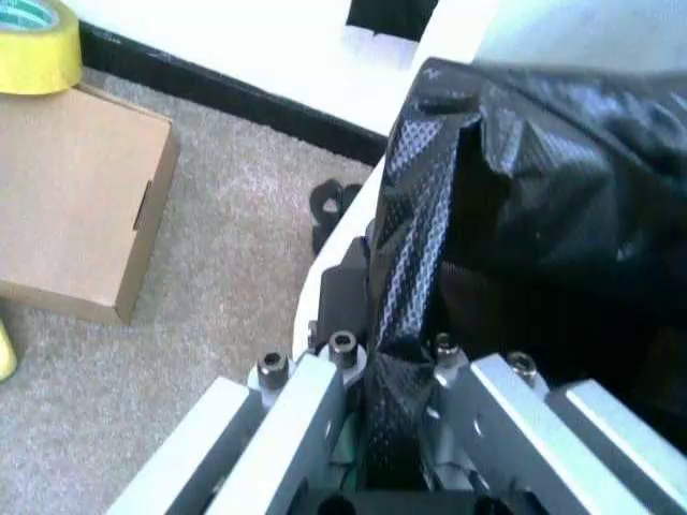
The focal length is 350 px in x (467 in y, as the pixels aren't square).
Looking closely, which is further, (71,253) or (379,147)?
(379,147)

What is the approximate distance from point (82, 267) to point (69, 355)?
78mm

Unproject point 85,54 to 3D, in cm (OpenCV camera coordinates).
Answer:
(-33.9, -20.7, 44.8)

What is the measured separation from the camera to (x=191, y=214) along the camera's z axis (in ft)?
1.479

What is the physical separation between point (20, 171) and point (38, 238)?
61mm

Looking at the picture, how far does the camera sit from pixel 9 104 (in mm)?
358

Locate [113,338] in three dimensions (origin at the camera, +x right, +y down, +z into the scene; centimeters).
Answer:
(-25.1, 6.1, 37.4)

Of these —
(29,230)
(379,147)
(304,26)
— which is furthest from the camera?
(379,147)

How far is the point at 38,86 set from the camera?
1.183 feet

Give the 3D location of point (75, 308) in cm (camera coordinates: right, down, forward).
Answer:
(-26.9, 3.4, 34.4)

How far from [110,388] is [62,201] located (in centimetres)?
15.2

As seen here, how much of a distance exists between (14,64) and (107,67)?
0.128 metres

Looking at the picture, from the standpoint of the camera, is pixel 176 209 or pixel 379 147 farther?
pixel 379 147

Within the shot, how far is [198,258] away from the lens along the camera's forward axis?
43.6 centimetres

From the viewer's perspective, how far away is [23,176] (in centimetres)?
34.1

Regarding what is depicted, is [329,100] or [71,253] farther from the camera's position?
[329,100]

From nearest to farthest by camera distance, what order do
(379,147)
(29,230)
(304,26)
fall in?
(29,230), (304,26), (379,147)

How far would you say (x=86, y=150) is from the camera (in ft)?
1.214

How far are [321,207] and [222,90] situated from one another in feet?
0.614

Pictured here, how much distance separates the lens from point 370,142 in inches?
21.46

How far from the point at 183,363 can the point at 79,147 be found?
8.20 inches

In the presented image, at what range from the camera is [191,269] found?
0.428 metres

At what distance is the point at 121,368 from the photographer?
14.52 inches
